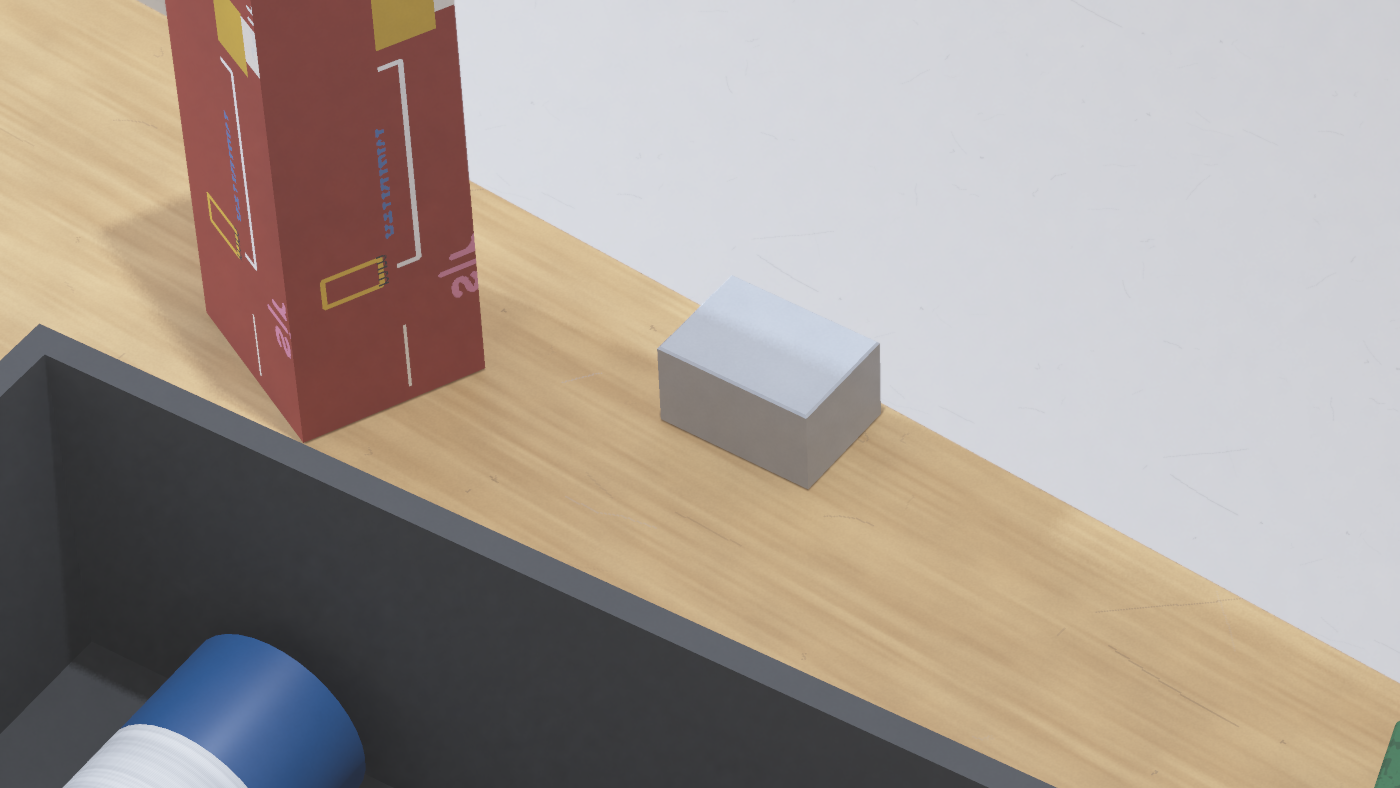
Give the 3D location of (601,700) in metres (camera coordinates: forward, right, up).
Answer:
(1.447, -0.027, -0.083)

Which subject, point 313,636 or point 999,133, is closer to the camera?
point 313,636

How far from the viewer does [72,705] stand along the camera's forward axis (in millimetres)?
1562

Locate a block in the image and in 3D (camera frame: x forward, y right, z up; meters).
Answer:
(769, 381), at (1.608, 0.021, 0.004)

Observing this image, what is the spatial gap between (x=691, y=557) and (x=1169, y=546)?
126.6cm

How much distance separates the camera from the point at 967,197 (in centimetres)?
304.2

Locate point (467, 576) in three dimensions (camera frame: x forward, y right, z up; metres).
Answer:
(1.447, -0.063, -0.049)

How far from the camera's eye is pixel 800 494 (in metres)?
1.618

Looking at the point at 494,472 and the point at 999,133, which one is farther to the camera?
the point at 999,133

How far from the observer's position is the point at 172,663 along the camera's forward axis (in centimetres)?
156.2

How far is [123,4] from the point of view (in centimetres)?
179.3

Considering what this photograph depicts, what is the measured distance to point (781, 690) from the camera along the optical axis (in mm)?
1398

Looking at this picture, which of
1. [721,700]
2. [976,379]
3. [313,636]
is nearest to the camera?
[721,700]

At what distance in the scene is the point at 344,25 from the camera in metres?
1.541

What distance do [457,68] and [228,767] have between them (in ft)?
0.761

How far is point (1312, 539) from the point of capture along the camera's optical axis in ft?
9.322

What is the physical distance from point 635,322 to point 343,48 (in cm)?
17.0

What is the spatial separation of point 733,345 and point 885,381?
4.334 feet
